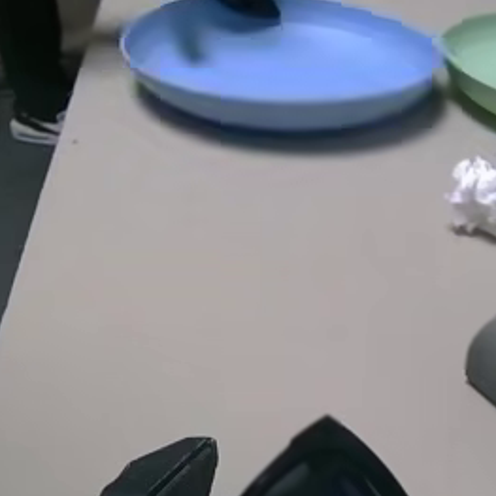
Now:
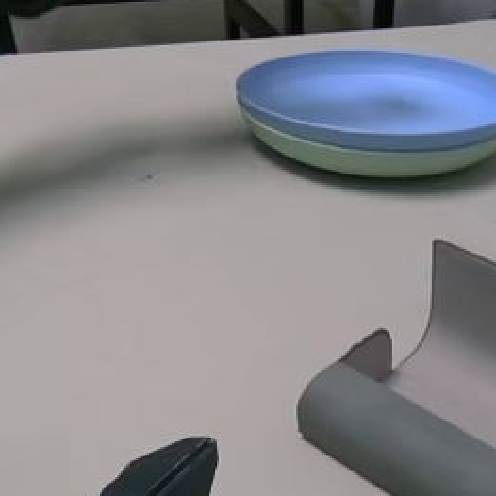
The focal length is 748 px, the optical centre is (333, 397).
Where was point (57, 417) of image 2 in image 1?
[233, 318]
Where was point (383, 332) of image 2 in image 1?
out of view
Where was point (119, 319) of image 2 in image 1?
[302, 238]
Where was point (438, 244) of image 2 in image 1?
out of view
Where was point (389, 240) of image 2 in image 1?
out of view
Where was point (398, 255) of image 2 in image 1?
out of view
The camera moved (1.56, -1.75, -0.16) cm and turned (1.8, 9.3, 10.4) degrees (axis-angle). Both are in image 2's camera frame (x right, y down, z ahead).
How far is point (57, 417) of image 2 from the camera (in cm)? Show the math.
Same point in image 1: (233, 318)
Lens distortion: small
Without the rotation = (233, 318) rotated by (-1.8, -9.3, -10.4) degrees = (95, 370)
Parallax in y = 370 − 417 = -47 px
Pixels from centre = 370 − 397 = -27 px
Depth = (focal length × move down − pixels from centre × move ahead) ÷ parallax = (748 × (-1.75) − (-27) × (-0.16)) ÷ (-47) = (-1309 − 4.32) ÷ (-47) = -1313.32 ÷ (-47) = 27.9 cm
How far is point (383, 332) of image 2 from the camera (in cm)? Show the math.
Same point in image 1: out of view, so can't triangulate
Estimated depth ≈ 29.3 cm
